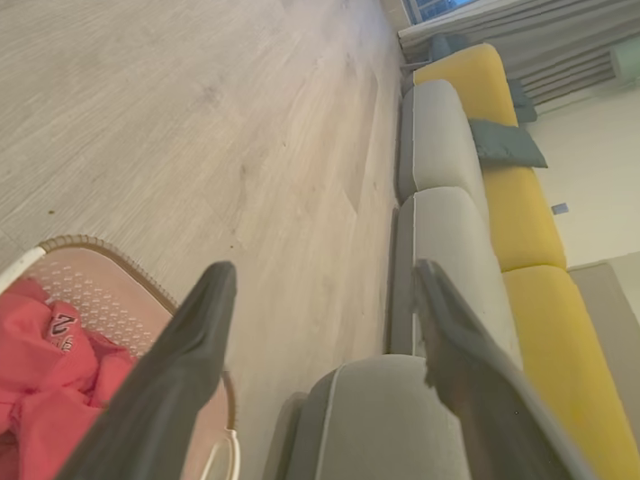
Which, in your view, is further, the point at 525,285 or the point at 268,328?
the point at 525,285

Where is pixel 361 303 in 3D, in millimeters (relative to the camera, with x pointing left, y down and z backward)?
(-128, 201, -1386)

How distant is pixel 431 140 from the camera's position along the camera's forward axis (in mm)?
2286

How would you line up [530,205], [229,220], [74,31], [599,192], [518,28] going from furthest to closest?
[518,28], [599,192], [530,205], [229,220], [74,31]

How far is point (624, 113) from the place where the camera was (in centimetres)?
327.8

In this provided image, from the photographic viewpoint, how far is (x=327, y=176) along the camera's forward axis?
55.60 inches

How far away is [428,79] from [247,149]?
2410 millimetres

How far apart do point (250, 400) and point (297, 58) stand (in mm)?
1123

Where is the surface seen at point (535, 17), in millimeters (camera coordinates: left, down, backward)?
(-1750, -1817, -3411)

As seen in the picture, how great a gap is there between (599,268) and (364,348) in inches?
70.79

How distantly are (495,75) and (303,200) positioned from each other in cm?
228.6

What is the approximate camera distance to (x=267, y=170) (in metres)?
1.082

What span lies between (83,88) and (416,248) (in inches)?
52.31

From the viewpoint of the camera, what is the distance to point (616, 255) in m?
2.422

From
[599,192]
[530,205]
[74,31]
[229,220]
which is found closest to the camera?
[74,31]

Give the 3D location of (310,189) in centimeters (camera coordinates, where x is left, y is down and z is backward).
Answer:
(2.9, -14.8, -128.5)

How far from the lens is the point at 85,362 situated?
44.9 cm

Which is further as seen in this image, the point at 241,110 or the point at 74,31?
the point at 241,110

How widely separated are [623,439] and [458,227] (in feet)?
3.090

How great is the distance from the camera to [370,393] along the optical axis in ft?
2.591

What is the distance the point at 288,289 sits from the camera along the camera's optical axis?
3.345 feet

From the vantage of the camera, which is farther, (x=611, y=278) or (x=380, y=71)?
(x=380, y=71)

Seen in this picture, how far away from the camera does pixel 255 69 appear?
1161mm
